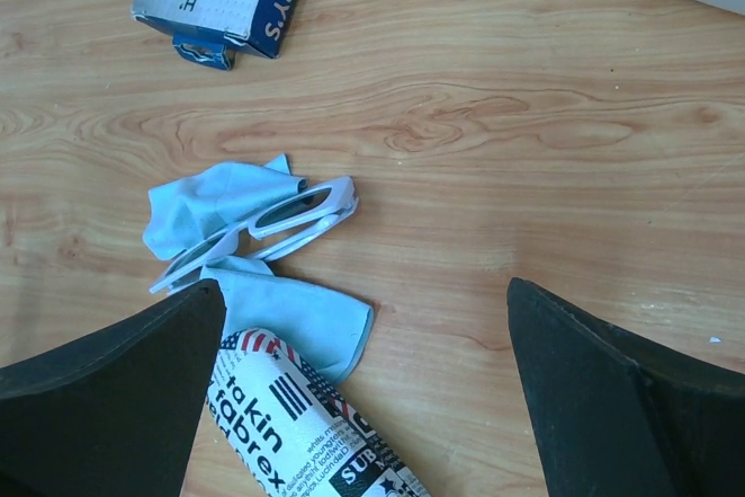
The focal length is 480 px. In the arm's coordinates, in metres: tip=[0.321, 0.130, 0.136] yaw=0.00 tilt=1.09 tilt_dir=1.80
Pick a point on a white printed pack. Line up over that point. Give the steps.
White printed pack: at (319, 458)
Going straight down, the gripper lands at: (448, 300)
Gap right in the picture ≈ -0.057 m
Gap up in the picture ≈ -0.078 m
Picture right, in the arm's axes = (cos(yaw), sin(yaw)) = (cos(0.00), sin(0.00)) = (1.000, 0.000)
Picture up, in the arm's axes = (-sin(yaw), cos(yaw)) = (0.000, 1.000)
Move = gap right · picture right + gap up · picture up = -0.057 · (1.000, 0.000) + (-0.078) · (0.000, 1.000) = (-0.057, -0.078) m
Goal = tip + move = (0.321, 0.130) + (-0.057, -0.078) = (0.264, 0.052) m
Distance to move = √((-0.057)² + (-0.078)²) = 0.097 m
Lined up before moving (within 0.02 m)? 0.097 ≥ 0.02, so no
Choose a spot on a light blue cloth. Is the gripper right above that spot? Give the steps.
Light blue cloth: at (315, 317)
Going straight down, the gripper lands at: (448, 300)
Gap right in the picture ≈ -0.077 m
Gap up in the picture ≈ -0.009 m
Picture right, in the arm's axes = (cos(yaw), sin(yaw)) = (cos(0.00), sin(0.00)) = (1.000, 0.000)
Picture up, in the arm's axes = (-sin(yaw), cos(yaw)) = (0.000, 1.000)
Move = gap right · picture right + gap up · picture up = -0.077 · (1.000, 0.000) + (-0.009) · (0.000, 1.000) = (-0.077, -0.009) m
Goal = tip + move = (0.321, 0.130) + (-0.077, -0.009) = (0.244, 0.121) m
Distance to move = √((-0.077)² + (-0.009)²) = 0.078 m
Lined up (within 0.02 m)? 0.078 ≥ 0.02, so no
